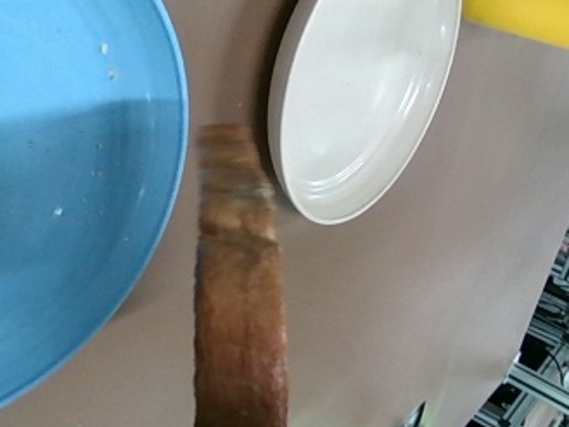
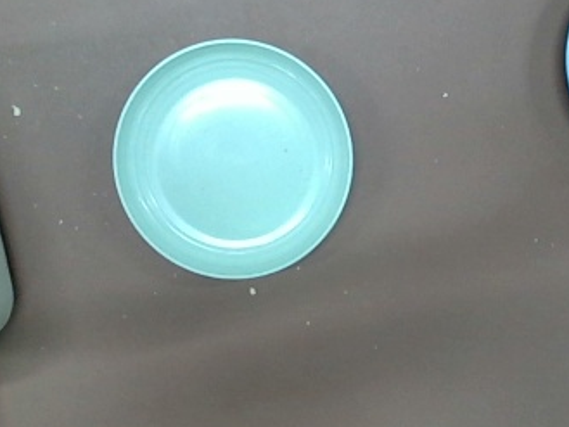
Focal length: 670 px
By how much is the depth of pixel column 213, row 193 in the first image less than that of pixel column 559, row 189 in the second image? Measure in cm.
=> 44.0 centimeters
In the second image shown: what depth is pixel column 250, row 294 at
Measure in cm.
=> 60.0 centimeters
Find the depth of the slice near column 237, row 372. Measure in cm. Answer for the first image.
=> 12.5 centimeters
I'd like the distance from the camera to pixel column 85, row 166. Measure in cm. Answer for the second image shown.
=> 58.0 centimeters
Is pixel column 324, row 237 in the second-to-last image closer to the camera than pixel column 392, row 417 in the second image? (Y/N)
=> Y
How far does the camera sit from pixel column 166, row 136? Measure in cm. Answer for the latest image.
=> 57.0 centimeters
